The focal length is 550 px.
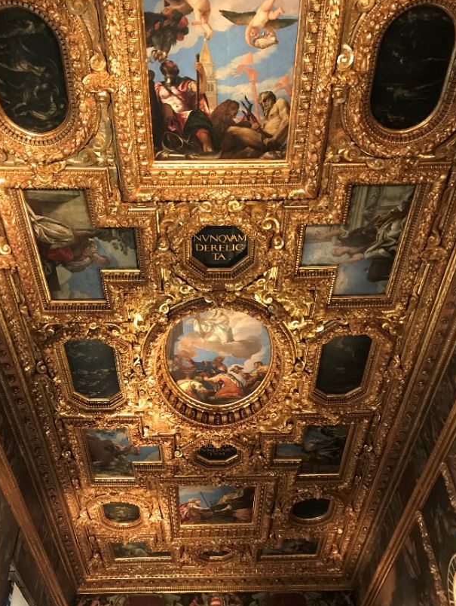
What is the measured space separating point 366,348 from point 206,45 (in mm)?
5779

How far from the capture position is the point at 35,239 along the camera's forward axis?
25.2 ft

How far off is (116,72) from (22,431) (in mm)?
7045

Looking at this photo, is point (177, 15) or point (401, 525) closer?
point (177, 15)

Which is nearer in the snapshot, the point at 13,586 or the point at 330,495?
the point at 13,586

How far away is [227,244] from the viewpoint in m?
8.01

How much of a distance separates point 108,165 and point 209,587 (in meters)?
12.8

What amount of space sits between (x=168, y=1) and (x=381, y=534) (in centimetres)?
1212

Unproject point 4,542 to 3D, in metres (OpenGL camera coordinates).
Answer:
(-3.97, -4.26, -9.87)

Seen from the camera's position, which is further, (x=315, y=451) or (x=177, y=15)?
(x=315, y=451)

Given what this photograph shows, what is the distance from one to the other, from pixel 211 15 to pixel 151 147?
5.48 feet

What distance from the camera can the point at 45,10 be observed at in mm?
5611

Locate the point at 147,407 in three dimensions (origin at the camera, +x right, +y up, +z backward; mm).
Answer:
(-1502, -1946, -10336)

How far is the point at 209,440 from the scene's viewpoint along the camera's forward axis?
36.0 ft

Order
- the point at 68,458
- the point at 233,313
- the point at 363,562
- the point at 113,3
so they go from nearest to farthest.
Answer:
the point at 113,3
the point at 233,313
the point at 68,458
the point at 363,562

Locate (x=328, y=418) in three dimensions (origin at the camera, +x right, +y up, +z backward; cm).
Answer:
(192, -221, -1071)

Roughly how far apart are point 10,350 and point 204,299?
3.29 metres

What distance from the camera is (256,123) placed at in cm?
669

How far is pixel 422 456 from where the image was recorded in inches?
418

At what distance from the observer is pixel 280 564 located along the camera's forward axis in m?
15.2

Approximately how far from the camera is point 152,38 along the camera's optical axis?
5.94 m

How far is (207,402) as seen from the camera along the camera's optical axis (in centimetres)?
1055

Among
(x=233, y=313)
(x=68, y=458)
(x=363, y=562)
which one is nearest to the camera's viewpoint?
(x=233, y=313)
